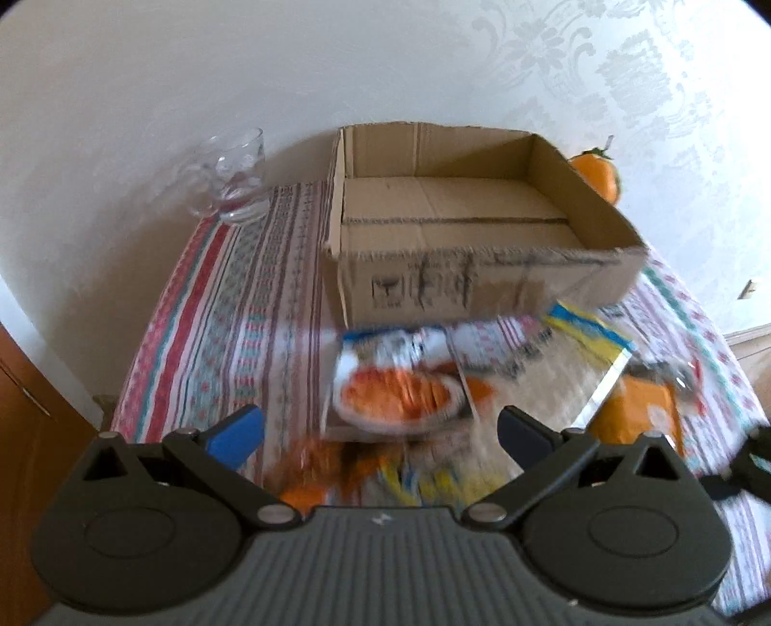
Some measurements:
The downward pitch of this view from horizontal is 46°.
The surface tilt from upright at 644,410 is 88°.
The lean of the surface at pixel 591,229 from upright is 0°.
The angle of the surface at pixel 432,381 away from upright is 70°.
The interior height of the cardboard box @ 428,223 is 5.8 cm.
